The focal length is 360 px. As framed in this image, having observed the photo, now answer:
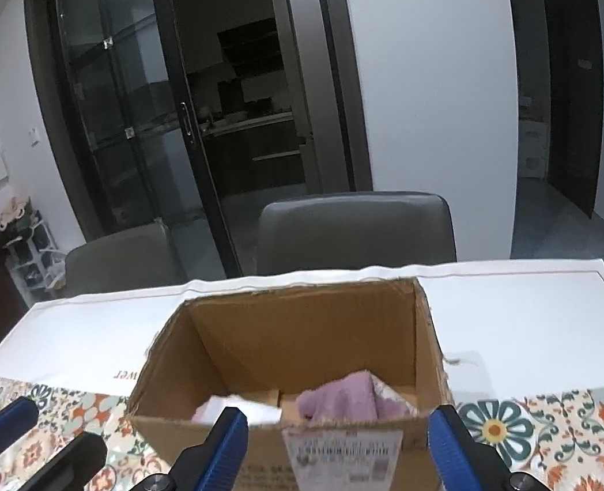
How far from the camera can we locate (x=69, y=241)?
1.786 m

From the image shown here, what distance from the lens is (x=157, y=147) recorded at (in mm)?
1594

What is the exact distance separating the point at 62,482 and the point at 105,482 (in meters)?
0.332

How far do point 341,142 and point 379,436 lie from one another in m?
1.352

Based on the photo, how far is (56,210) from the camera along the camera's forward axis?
170.5 cm

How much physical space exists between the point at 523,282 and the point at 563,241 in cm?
192.2

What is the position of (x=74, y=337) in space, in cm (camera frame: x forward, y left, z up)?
(62.3, 48.7, -16.6)

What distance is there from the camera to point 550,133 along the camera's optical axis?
2678 mm

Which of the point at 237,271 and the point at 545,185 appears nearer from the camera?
the point at 237,271

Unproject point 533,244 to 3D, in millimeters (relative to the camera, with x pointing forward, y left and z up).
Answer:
(1897, -1434, 69)

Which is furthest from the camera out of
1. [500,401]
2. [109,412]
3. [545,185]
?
[545,185]

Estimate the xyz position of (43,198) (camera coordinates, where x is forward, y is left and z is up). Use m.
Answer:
(1.682, 1.515, 0.363)

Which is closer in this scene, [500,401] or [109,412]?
[500,401]

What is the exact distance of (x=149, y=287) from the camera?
75.7 cm

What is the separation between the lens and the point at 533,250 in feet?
6.011

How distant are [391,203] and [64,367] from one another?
2.242 feet

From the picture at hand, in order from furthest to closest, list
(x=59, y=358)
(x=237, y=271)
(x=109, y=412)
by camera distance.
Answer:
(x=237, y=271) > (x=59, y=358) > (x=109, y=412)

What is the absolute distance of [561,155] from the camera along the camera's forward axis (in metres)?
2.546

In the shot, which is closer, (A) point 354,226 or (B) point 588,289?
(B) point 588,289

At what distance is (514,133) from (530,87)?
2306mm

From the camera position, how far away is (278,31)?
1390 millimetres

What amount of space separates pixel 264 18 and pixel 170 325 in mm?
3422

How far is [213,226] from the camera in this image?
169.9 centimetres
